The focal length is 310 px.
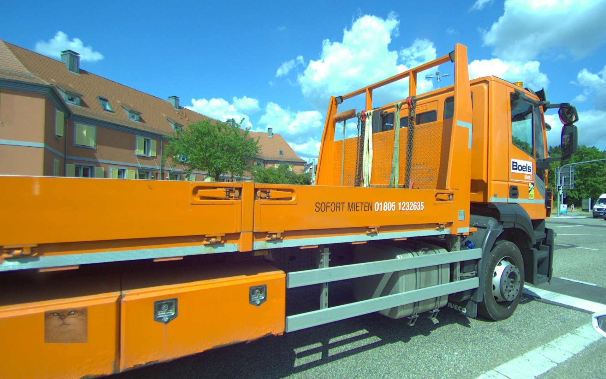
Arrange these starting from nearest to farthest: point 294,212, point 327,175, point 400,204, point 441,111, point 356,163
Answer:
1. point 294,212
2. point 400,204
3. point 441,111
4. point 356,163
5. point 327,175

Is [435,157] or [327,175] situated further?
[327,175]

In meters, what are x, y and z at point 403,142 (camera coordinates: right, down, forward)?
(1.24, -0.60, 3.91)

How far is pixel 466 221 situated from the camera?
324cm

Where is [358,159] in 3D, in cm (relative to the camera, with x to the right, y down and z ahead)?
(79, -46, 462)

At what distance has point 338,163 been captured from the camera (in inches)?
201

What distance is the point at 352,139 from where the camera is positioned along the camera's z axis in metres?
4.78

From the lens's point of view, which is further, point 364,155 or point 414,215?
point 364,155

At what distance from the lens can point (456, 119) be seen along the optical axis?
10.5ft

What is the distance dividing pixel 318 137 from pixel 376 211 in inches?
109

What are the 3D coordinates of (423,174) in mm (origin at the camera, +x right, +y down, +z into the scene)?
(1388, -195, 3661)

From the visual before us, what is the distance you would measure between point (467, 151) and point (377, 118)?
5.53 ft

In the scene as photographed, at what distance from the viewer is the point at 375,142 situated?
14.3 feet

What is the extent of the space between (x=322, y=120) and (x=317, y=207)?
3.12 meters

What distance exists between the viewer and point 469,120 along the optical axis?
10.6ft

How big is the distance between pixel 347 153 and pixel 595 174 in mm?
81030

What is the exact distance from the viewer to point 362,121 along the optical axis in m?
4.59

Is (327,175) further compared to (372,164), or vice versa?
(327,175)

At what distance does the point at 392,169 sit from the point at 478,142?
1012mm

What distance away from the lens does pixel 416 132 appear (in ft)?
12.2

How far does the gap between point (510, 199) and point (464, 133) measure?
4.28 feet

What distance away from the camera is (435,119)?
423 cm

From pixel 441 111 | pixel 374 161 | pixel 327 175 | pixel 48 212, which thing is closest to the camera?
pixel 48 212
